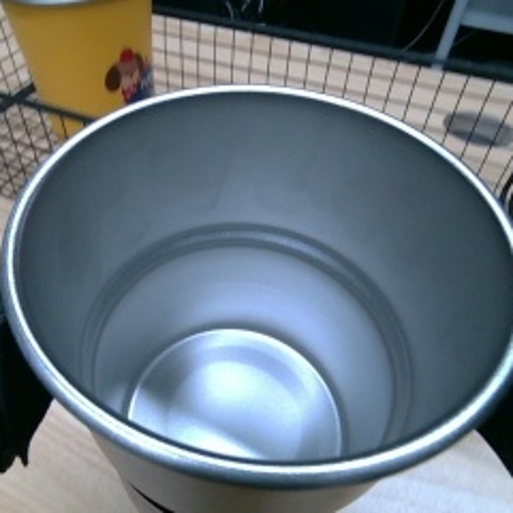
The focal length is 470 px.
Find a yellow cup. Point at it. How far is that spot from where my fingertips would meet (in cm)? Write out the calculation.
Where the fingertips would meet: pixel (241, 283), depth ≈ 11.2 cm
Yellow cup: pixel (84, 37), depth ≈ 22.6 cm
Ahead = object depth - fingertip depth = 22.6 - 11.2 = 11.4 cm
Right of the fingertips ≈ -6.7 cm
Down from the fingertips ≈ -11.3 cm
Total distance = √(ahead² + right² + down²) = √(11.4² + (-6.7)² + (-11.3)²) = 17.4 cm
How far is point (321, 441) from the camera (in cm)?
10.3
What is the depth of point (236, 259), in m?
0.110
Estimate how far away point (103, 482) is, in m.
0.177
